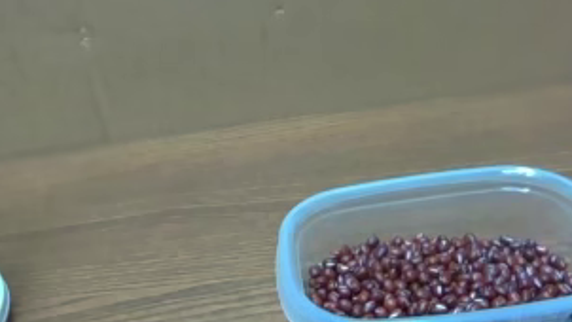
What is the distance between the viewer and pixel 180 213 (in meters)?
0.49

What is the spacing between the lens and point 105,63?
0.59 metres

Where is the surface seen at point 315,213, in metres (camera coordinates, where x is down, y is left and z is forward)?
(0.028, -0.015, 0.339)

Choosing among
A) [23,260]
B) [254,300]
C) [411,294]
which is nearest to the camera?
[411,294]

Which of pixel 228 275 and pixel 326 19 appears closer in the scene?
pixel 228 275

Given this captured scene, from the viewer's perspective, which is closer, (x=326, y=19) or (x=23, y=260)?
(x=23, y=260)

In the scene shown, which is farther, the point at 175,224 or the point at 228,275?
the point at 175,224

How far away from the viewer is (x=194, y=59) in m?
0.60

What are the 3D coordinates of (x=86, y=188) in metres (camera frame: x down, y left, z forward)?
(0.025, 0.183, 0.549)

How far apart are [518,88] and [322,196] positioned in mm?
361

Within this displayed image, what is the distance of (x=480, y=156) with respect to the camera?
0.51 metres

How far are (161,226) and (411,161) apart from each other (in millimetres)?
211

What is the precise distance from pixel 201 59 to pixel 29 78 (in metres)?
0.17

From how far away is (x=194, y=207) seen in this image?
1.626 ft

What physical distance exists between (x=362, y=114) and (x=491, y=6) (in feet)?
0.51

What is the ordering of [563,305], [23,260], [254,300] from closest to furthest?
[563,305]
[254,300]
[23,260]

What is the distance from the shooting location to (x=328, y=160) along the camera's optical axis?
542mm

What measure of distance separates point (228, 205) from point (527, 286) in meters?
0.25

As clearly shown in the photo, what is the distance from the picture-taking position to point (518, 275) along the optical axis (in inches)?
12.56

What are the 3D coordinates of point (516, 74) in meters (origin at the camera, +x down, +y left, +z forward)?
(-0.086, -0.226, 0.629)

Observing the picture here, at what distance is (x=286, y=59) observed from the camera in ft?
1.98

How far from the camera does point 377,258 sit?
1.109ft

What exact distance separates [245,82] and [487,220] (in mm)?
319
